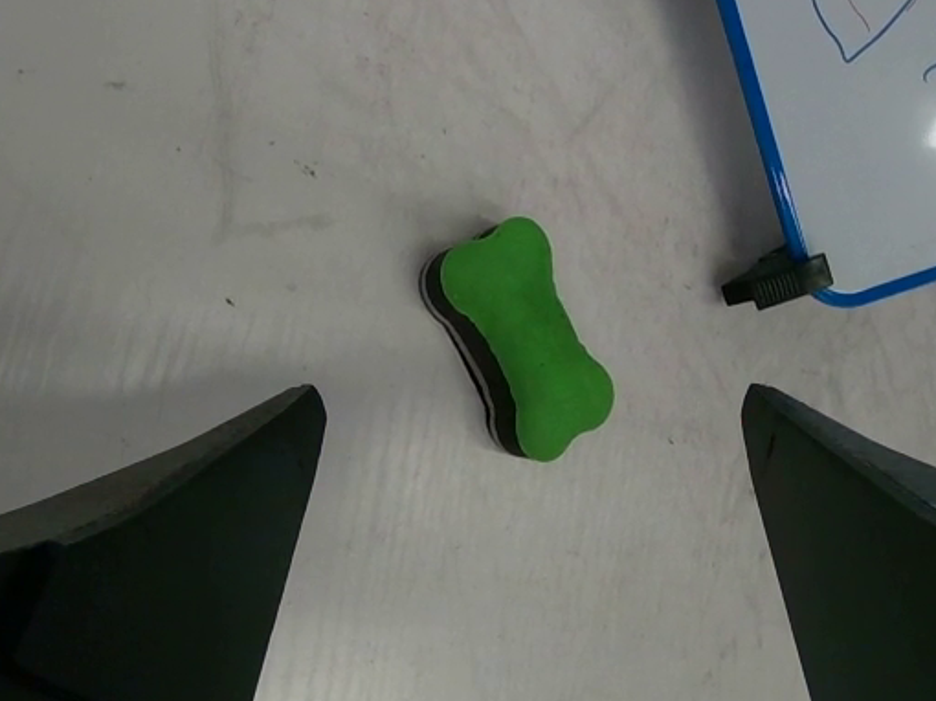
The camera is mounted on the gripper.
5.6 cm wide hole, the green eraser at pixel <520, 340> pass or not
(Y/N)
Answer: Y
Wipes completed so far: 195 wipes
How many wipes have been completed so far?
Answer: So far, 195 wipes have been completed.
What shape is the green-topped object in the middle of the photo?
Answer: It is shaped like a dog bone.
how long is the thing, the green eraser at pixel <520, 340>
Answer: roughly 6.9 cm
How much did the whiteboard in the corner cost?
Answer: Can't tell from the photo.
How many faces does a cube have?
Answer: Six faces
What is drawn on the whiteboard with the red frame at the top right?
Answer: The whiteboard's frame is blue, not red, and part of a pointed line drawing can be seen on it.
